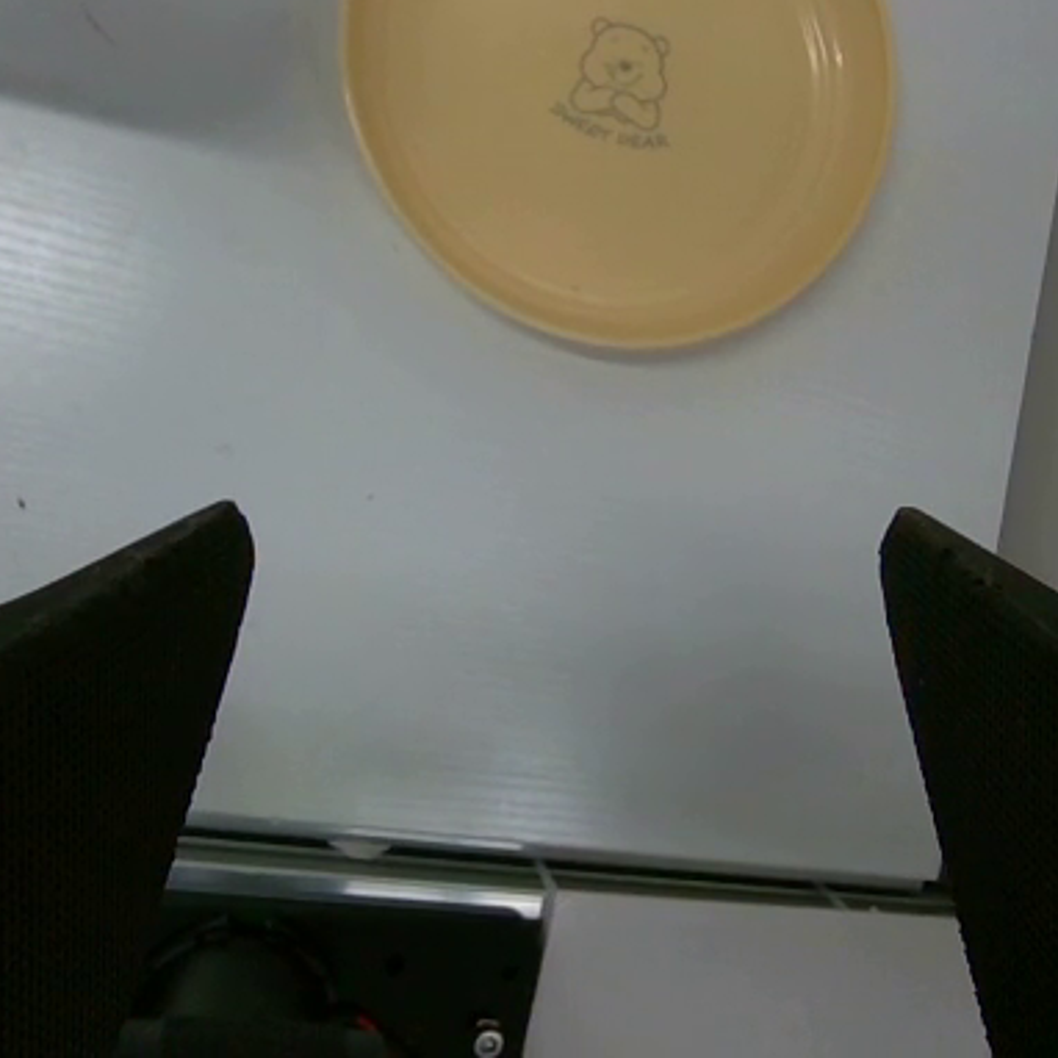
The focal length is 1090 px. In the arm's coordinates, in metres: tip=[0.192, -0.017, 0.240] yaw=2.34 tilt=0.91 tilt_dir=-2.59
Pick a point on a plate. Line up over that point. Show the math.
Plate: pixel (621, 62)
Spot straight below the gripper: (413, 446)
Error right in the image ≈ 0.073 m
Error up in the image ≈ 0.137 m
Image right, in the arm's axes = (cos(yaw), sin(yaw)) = (cos(2.34), sin(2.34)) = (-0.696, 0.718)
Image up, in the arm's axes = (-sin(yaw), cos(yaw)) = (-0.718, -0.696)
Move = error right * image right + error up * image up = 0.073 * (-0.696, 0.718) + 0.137 * (-0.718, -0.696) = (-0.149, -0.043) m
Goal = tip + move = (0.192, -0.017) + (-0.149, -0.043) = (0.043, -0.060) m
Length of the move = sqrt((-0.149)^2 + (-0.043)^2) = 0.155 m
Lined up before moving (within 0.02 m)? 0.155 >= 0.02, so no
